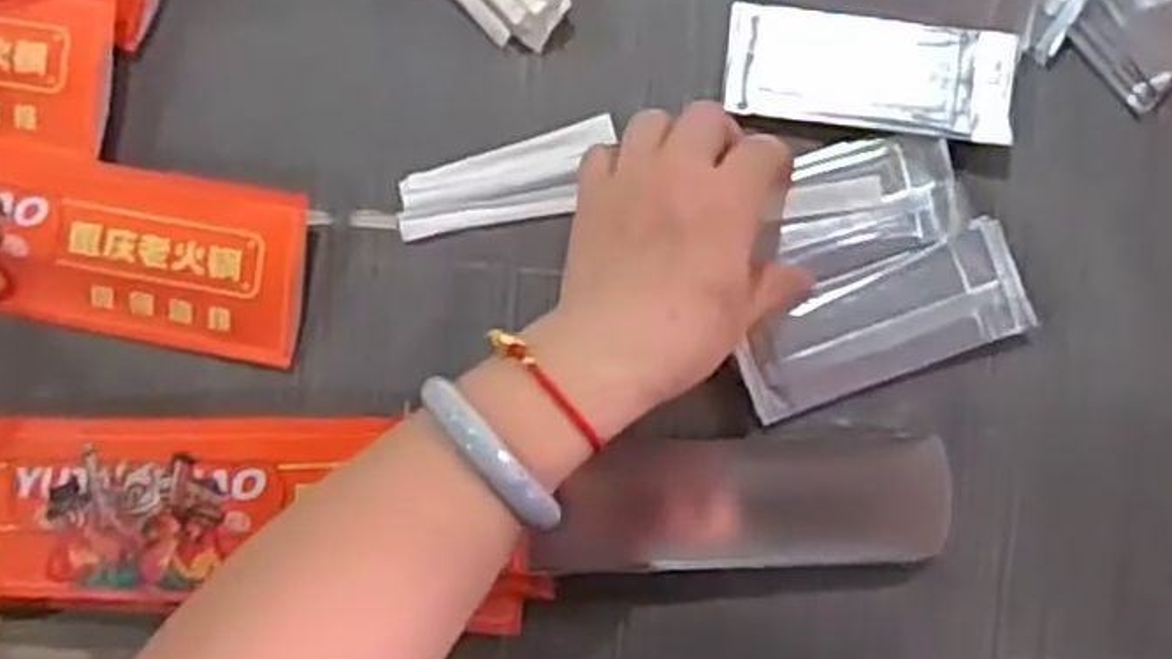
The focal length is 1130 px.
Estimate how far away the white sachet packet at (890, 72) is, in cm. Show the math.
Edges: (725, 55), (1012, 90)
Physical size ≈ 12.2 cm
Size in the image = sqrt((1012 - 725)^2 + (90 - 55)^2) = 289 px
Depth = focal length * physical size / size in the image = 1130 * 12.2 / 289 = 47.7 cm
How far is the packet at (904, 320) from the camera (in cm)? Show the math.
Edges: (742, 377), (1018, 269)
Physical size ≈ 12.7 cm
Size in the image = sqrt((1018 - 742)^2 + (377 - 269)^2) = 296 px
Depth = focal length * physical size / size in the image = 1130 * 12.7 / 296 = 48.5 cm
